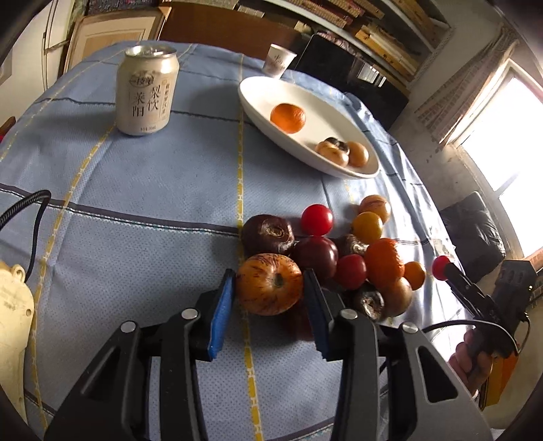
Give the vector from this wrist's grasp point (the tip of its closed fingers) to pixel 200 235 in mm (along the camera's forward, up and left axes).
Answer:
(22, 26, 52)

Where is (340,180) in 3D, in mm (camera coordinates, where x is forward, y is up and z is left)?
(281, 61, -103)

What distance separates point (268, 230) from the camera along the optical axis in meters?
0.151

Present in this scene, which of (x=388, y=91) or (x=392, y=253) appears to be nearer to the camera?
(x=392, y=253)

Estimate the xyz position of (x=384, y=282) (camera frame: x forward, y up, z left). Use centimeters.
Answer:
(15.8, -5.1, -10.1)

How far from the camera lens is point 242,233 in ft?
0.516

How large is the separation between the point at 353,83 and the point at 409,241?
1.317 metres

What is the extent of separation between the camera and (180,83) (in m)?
0.264

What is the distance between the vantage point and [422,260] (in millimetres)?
279

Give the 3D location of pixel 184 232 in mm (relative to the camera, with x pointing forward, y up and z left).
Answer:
(149, -7, 64)

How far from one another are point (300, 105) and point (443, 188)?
1411 mm

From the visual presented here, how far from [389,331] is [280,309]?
0.205 feet

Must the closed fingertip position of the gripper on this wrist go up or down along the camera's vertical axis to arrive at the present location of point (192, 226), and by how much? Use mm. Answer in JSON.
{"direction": "up", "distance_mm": 33}

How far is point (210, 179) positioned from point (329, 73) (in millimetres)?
1330

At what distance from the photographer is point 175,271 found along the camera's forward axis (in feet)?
0.429

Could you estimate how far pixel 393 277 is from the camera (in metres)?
0.154

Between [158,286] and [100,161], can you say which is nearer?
[158,286]

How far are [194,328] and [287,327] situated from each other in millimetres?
85

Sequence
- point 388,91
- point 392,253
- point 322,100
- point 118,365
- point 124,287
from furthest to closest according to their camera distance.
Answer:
1. point 388,91
2. point 322,100
3. point 392,253
4. point 124,287
5. point 118,365

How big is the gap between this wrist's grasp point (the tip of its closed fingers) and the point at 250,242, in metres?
0.032

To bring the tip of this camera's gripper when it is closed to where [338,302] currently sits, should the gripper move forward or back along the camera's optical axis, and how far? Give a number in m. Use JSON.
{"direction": "back", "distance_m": 0.042}

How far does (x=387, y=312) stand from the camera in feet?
0.560

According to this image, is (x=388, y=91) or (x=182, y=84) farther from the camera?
(x=388, y=91)

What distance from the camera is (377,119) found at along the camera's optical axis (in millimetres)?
1339

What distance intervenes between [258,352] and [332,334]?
7.2cm

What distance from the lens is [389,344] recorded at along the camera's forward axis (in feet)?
0.209

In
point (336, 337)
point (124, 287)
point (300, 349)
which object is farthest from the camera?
point (300, 349)
